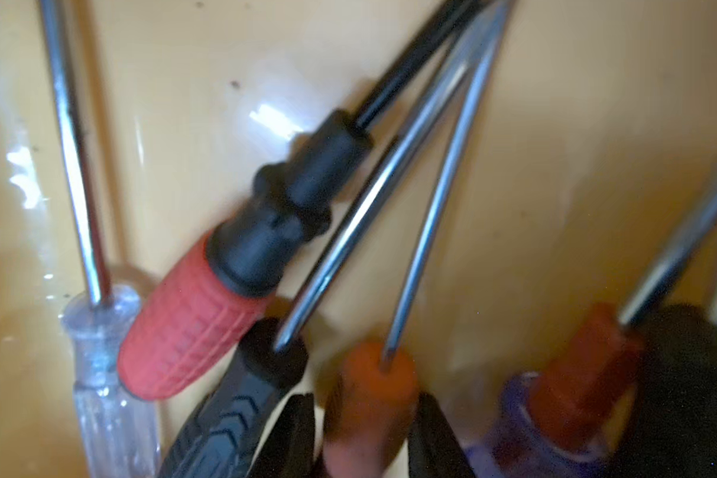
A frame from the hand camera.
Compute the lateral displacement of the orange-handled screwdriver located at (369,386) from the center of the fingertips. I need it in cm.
0.4 centimeters to the right
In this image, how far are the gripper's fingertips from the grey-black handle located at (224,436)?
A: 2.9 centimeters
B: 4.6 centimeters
A: 2.9 centimeters
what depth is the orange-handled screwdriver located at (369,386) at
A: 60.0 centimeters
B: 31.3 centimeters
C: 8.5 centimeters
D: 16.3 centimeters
C: 8.5 centimeters
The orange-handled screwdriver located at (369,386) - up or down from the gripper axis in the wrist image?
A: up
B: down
A: up
